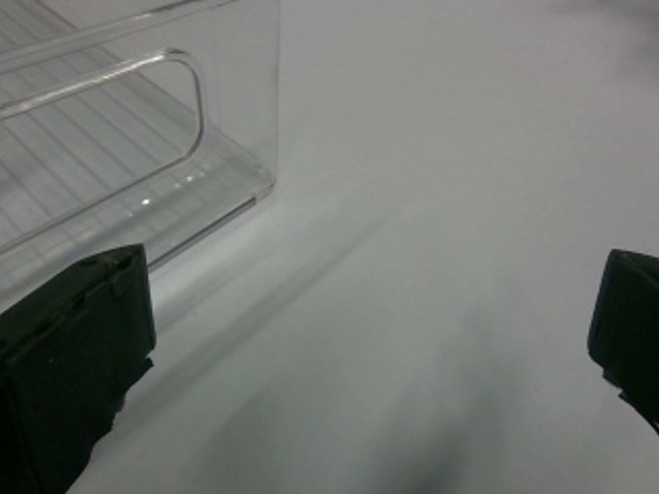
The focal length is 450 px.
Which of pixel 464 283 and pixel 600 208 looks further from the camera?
pixel 600 208

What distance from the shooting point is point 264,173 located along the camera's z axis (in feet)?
0.59

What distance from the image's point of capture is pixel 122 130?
0.19 metres

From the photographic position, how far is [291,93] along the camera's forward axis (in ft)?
0.71

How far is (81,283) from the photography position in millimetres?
73

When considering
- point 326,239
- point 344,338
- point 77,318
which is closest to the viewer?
point 77,318

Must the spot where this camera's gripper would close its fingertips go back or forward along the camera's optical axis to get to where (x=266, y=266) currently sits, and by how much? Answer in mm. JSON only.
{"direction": "forward", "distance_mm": 37}

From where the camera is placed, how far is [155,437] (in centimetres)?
11.4

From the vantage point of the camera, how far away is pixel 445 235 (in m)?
0.17

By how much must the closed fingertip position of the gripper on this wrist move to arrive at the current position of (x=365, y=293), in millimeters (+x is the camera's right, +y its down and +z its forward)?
(2, 8, 34)

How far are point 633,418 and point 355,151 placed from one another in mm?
137

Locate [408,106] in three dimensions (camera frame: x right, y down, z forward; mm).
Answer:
(39, -70, 221)

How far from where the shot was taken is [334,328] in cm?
13.9

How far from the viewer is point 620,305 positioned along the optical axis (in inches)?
2.75

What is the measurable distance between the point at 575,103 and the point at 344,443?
0.22 m

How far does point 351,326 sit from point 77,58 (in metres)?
0.18

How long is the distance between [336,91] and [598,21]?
0.729ft

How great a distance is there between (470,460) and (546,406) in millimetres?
30

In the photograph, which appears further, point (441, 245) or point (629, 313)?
point (441, 245)

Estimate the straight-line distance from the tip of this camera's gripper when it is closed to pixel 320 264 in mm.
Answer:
42

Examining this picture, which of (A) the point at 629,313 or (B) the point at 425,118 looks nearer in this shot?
(A) the point at 629,313

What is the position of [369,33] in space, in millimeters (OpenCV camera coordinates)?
(24, -126, 264)

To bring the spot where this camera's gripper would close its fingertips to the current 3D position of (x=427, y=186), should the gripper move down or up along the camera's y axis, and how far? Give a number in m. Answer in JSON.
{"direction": "up", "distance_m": 0.033}

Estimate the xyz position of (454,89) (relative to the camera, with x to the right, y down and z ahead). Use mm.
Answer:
(66, -83, 235)

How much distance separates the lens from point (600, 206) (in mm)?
188

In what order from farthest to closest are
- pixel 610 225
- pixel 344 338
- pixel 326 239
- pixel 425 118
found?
1. pixel 425 118
2. pixel 610 225
3. pixel 326 239
4. pixel 344 338

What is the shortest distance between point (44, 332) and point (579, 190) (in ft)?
0.66
